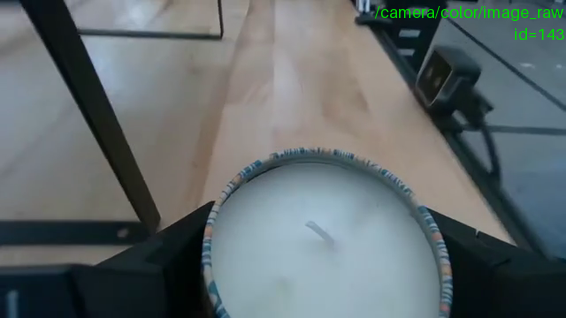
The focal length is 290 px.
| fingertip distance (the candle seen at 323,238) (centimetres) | 3.1 |
